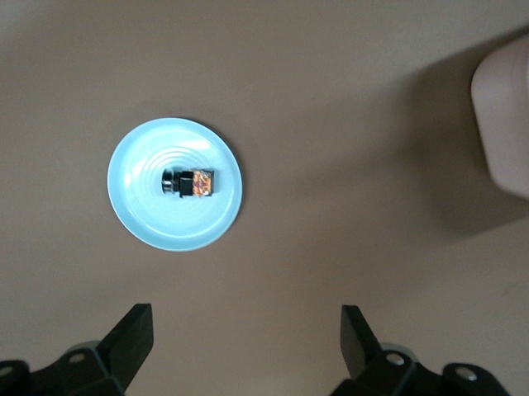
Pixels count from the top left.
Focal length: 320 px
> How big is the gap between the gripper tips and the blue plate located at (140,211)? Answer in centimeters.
~34.4 cm.
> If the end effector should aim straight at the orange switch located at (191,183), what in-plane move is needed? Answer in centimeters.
Left 9.2 cm / up 6.3 cm.
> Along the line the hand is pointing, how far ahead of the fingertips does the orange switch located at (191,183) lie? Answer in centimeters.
~27.2 cm.
